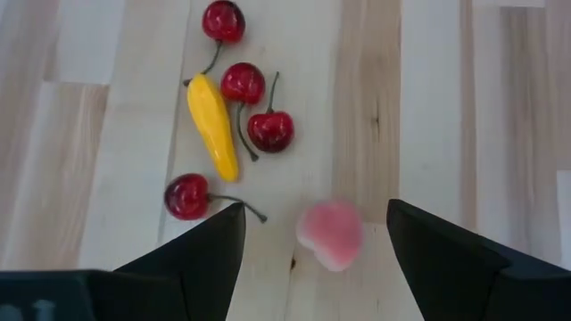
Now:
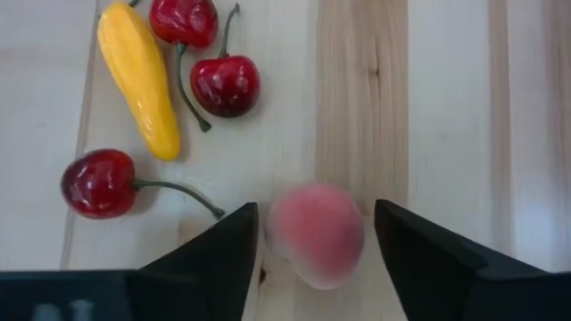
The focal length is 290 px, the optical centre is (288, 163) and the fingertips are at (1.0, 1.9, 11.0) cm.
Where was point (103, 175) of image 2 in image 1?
[190, 190]
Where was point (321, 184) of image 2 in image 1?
[336, 200]
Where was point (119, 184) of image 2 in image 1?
[200, 197]
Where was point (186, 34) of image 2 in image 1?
[244, 96]
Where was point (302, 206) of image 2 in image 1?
[321, 214]
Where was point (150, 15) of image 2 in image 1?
[221, 84]
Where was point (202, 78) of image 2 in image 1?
[255, 126]
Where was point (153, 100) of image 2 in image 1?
[222, 141]
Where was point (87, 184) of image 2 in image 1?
[181, 196]
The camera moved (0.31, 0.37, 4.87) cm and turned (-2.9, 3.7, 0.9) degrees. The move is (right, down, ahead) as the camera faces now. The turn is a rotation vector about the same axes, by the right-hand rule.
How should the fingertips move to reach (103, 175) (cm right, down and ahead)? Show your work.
Same point in image 1: (190, 190)
Lens distortion: small
Corrected for the turn = (190, 190) rotated by (2.9, -3.7, -0.9) degrees = (169, 177)
Parallax in x = 169 - 103 = 66 px
Pixels from centre = 169 - 288 = -119 px
Depth = (focal length * move right - pixels from centre * move ahead) / parallax = (290 * 0.31 - (-119) * 4.87) / 66 = (89.9 - (-579.53)) / 66 = 669.43 / 66 = 10.1 cm
Right of the camera = (x - centre x) * depth / focal length = (103 - 288) * 10.1 / 290 = -6.4 cm
Down from the camera = (y - centre y) * depth / focal length = (175 - 163) * 10.1 / 290 = 0.4 cm
Offset = (right, down, depth) - fingertips = (-6.4, 0.4, 10.1) - (1.0, 1.9, 11.0) = (-7.4, -1.5, -0.9) cm
Between the fingers? no
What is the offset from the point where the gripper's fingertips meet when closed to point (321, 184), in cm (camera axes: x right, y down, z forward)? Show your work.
Same point in image 1: (336, 200)
Lens distortion: small
Corrected for the turn = (336, 200) rotated by (2.9, -3.7, -0.9) degrees = (317, 184)
Parallax in x = 317 - 321 = -4 px, too small to triangulate
Estimated depth ~ 11.2 cm
Right of the camera = (x - centre x) * depth / focal length = (321 - 288) * 11.2 / 290 = 1.3 cm
Down from the camera = (y - centre y) * depth / focal length = (184 - 163) * 11.2 / 290 = 0.8 cm
Offset = (right, down, depth) - fingertips = (1.3, 0.8, 11.2) - (1.0, 1.9, 11.0) = (0.3, -1.1, 0.2) cm
Between the fingers? maybe
